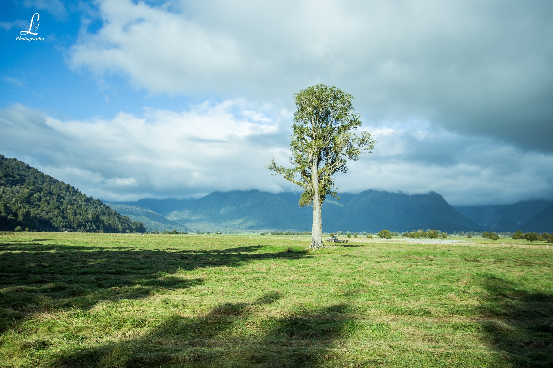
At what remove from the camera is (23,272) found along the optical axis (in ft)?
45.9

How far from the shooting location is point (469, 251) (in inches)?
1323

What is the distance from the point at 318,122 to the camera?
3506cm

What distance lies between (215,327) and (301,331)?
2.09 m

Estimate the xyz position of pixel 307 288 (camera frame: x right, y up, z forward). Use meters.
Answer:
(1.32, -4.37, 11.81)

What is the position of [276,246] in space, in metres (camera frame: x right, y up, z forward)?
(0.02, -7.91, 35.62)

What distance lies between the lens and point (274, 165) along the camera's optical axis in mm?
33375

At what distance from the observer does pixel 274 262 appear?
814 inches

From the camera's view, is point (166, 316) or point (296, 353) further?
point (166, 316)

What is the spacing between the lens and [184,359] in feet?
16.2

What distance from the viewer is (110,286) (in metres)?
11.5

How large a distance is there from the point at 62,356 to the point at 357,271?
1432 centimetres

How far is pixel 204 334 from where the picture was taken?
6.44 m

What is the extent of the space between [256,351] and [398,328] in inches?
146

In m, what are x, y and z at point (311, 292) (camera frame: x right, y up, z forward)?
(1.36, -4.22, 10.97)

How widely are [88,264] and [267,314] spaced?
1542 cm

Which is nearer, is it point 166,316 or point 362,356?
point 362,356

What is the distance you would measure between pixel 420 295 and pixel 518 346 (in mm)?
4833

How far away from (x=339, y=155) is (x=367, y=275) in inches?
819

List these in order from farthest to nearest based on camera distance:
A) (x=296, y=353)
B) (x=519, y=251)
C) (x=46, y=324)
1. (x=519, y=251)
2. (x=46, y=324)
3. (x=296, y=353)

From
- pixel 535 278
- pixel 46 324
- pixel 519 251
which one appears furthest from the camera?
pixel 519 251

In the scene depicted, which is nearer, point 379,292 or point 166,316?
point 166,316

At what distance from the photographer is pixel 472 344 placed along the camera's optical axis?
5926 millimetres
